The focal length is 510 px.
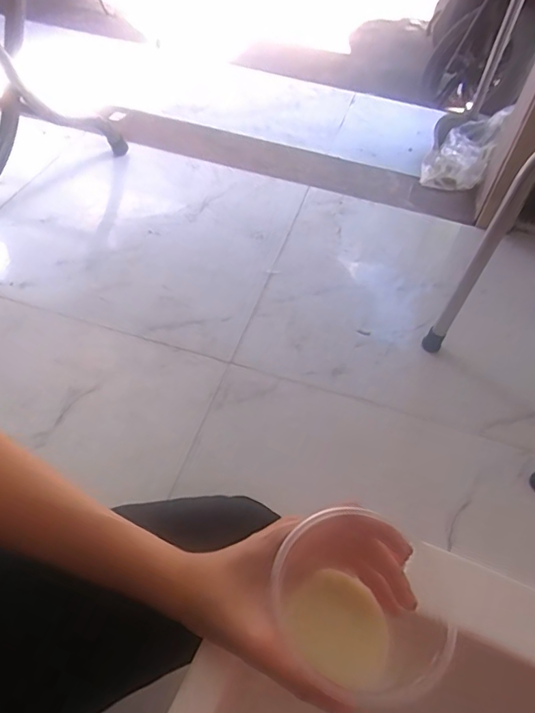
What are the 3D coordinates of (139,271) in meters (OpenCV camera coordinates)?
(-0.249, -0.166, 1.000)

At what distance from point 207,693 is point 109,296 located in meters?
0.750

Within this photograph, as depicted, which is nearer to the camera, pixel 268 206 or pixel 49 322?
pixel 49 322

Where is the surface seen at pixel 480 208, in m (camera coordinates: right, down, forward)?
(0.473, -0.329, 1.139)

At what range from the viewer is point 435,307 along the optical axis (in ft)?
3.128

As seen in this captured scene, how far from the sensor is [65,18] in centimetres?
169.1

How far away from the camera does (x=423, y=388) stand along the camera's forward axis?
82.0cm

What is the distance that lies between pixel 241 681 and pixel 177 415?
48.0 centimetres

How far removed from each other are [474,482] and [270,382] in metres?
0.338

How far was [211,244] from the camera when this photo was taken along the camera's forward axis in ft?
3.501

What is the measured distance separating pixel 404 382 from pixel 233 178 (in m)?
0.648

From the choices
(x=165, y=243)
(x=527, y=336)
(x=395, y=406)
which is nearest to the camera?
(x=395, y=406)

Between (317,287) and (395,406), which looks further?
(317,287)

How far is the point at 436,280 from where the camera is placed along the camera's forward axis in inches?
40.21

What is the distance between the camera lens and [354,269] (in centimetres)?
103.2

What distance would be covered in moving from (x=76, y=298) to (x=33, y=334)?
0.452 ft

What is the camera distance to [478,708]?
1.110 ft

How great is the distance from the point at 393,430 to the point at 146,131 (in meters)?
1.016

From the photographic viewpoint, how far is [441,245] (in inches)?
42.76

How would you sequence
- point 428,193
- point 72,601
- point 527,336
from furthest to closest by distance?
1. point 428,193
2. point 527,336
3. point 72,601

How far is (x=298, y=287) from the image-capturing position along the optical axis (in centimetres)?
97.4

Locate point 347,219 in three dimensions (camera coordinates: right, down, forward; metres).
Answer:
(0.174, -0.298, 1.122)

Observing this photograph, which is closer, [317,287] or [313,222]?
[317,287]
